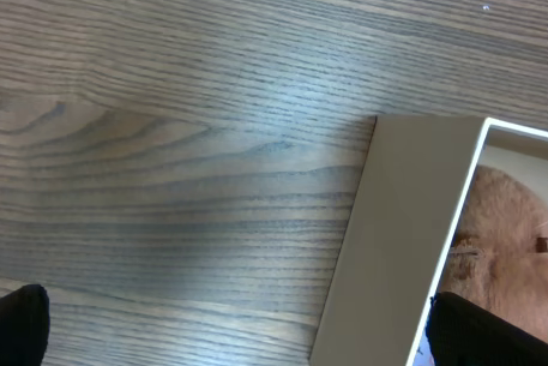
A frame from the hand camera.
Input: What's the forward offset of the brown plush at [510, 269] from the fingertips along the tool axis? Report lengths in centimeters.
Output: 6.2 centimeters.
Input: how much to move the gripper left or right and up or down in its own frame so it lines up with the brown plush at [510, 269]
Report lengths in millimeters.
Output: 118 millimeters right, then 42 millimeters down.
